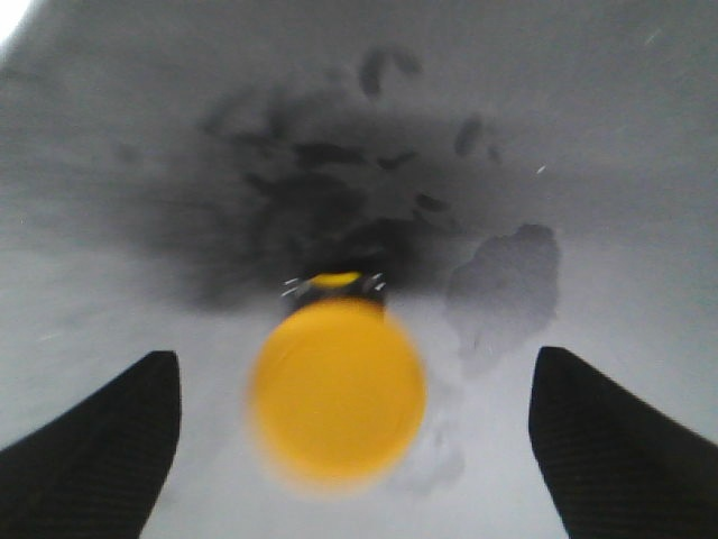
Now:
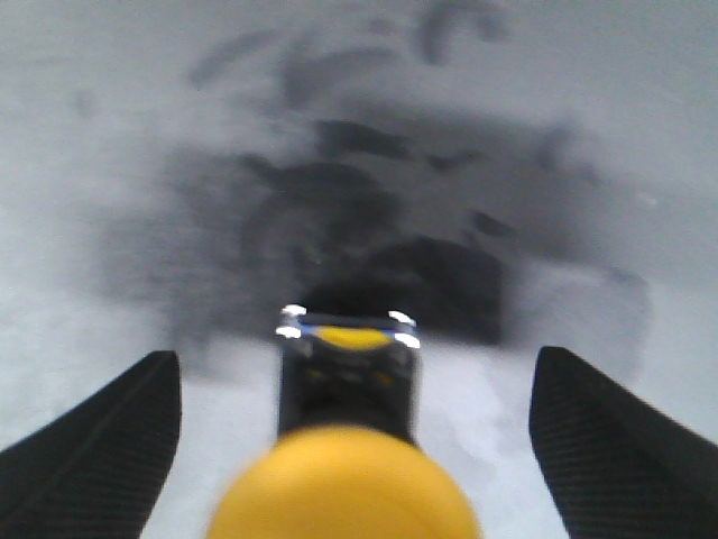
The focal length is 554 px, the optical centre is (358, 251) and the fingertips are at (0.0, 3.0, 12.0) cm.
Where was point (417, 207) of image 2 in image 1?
[375, 197]
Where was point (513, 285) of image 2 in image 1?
[453, 245]
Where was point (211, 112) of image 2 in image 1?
[219, 149]
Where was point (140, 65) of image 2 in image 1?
[165, 123]
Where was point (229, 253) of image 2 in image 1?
[243, 249]
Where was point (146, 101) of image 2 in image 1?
[172, 147]
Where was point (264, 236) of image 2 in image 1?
[267, 233]
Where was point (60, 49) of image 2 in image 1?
[105, 121]
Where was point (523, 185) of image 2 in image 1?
[448, 171]
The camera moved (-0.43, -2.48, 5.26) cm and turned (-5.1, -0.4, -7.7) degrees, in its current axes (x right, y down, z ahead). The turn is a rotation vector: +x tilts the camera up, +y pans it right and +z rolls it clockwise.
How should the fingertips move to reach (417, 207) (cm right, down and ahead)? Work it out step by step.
In image 1: (375, 197)
Lens distortion: small
Corrected for the turn = (375, 197) rotated by (5.1, 0.4, 7.7) degrees = (390, 150)
Shift in y = 150 - 207 = -57 px
Pixels from centre = 150 - 251 = -101 px
Depth = (focal length * move down - pixels from centre * move ahead) / shift = (554 * (-2.48) - (-101) * 5.26) / (-57) = (-1373.92 - (-531.26)) / (-57) = -842.66 / (-57) = 14.8 cm
Right of the camera = (x - centre x) * depth / focal length = (417 - 358) * 14.8 / 554 = 1.6 cm
Down from the camera = (y - centre y) * depth / focal length = (207 - 251) * 14.8 / 554 = -1.2 cm
Offset = (right, down, depth) - fingertips = (1.6, -1.2, 14.8) - (0.0, 3.0, 12.0) = (1.6, -4.2, 2.8) cm
Between the fingers? no
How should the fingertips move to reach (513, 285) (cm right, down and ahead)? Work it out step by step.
In image 1: (453, 245)
Lens distortion: small
Corrected for the turn = (453, 245) rotated by (5.1, 0.4, 7.7) degrees = (461, 209)
Shift in y = 209 - 285 = -76 px
Pixels from centre = 209 - 251 = -42 px
Depth = (focal length * move down - pixels from centre * move ahead) / shift = (554 * (-2.48) - (-42) * 5.26) / (-76) = (-1373.92 - (-220.92)) / (-76) = -1153 / (-76) = 15.2 cm
Right of the camera = (x - centre x) * depth / focal length = (513 - 358) * 15.2 / 554 = 4.3 cm
Down from the camera = (y - centre y) * depth / focal length = (285 - 251) * 15.2 / 554 = 0.9 cm
Offset = (right, down, depth) - fingertips = (4.3, 0.9, 15.2) - (0.0, 3.0, 12.0) = (4.3, -2.1, 3.2) cm
Between the fingers? no
